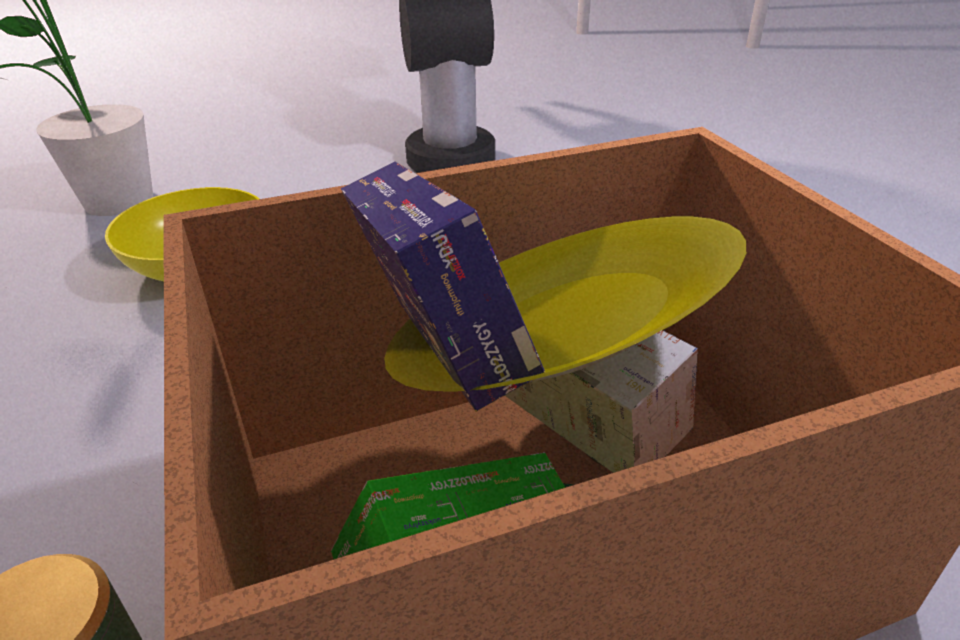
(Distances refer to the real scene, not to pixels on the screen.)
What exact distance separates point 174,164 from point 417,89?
47.9cm

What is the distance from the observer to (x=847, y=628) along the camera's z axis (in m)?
0.421

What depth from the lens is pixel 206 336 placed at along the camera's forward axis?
0.423 meters

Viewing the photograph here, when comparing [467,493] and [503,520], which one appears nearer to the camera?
[503,520]

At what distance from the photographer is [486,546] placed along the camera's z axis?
243 mm

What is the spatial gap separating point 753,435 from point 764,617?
0.146 meters

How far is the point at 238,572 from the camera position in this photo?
0.327 m

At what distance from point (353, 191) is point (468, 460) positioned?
24.7 centimetres

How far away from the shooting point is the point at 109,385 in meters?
0.643

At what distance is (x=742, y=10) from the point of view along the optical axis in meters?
1.789

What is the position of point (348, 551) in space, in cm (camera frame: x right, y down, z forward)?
(-7.2, 12.6, 38.0)

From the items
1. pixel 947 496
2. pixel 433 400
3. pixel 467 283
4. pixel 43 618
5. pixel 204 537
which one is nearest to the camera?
pixel 204 537

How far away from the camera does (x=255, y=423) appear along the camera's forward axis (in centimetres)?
54.4

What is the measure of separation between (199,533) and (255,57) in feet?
4.799

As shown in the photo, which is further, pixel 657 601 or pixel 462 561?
pixel 657 601

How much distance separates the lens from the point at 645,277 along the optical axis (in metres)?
0.420

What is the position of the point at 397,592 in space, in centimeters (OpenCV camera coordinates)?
(-2.8, 9.4, 24.0)

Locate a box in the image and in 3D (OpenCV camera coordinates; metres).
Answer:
[446,279], at (-0.014, -0.017, 0.300)
